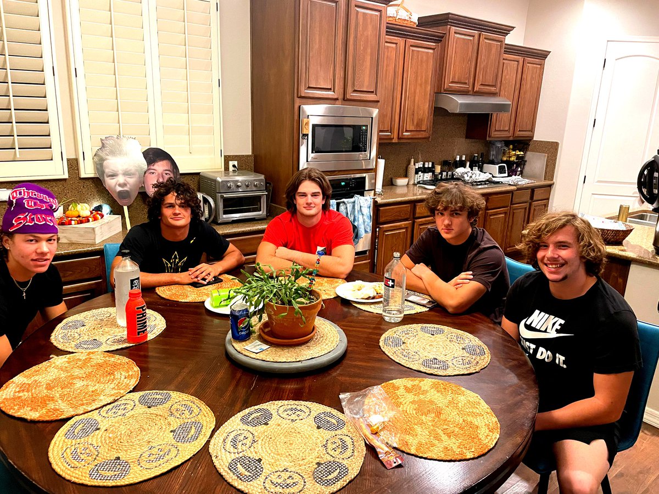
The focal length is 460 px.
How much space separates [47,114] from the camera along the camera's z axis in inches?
115

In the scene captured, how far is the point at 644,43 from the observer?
488 cm

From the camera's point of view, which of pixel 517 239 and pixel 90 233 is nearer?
pixel 90 233

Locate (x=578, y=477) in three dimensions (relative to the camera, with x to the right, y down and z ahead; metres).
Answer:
(0.73, 0.68, 1.36)

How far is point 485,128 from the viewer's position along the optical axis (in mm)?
5172

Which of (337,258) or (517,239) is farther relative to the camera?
(517,239)

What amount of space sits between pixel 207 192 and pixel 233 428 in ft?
8.46

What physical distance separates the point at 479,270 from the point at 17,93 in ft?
9.32

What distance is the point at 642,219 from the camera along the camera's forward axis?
3850 millimetres

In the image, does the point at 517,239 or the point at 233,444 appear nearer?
the point at 233,444

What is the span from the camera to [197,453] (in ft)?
3.30

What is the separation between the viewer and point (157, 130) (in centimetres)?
332

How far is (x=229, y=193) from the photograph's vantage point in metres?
3.31

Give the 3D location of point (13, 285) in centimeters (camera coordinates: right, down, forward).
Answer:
(-113, 14, 165)

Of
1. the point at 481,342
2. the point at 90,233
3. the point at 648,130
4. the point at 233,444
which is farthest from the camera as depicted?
the point at 648,130

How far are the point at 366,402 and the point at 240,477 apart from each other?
376 millimetres

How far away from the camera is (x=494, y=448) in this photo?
1061 mm

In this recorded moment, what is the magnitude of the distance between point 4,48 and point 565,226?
10.2 ft

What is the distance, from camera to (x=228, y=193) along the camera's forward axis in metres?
3.30

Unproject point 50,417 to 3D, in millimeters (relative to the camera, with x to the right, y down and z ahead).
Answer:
(-665, 408, 1104)

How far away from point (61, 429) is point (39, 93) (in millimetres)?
2543

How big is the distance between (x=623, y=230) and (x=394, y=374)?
6.85 feet

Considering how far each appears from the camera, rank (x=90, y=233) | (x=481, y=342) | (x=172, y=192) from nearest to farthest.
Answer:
(x=481, y=342) < (x=172, y=192) < (x=90, y=233)
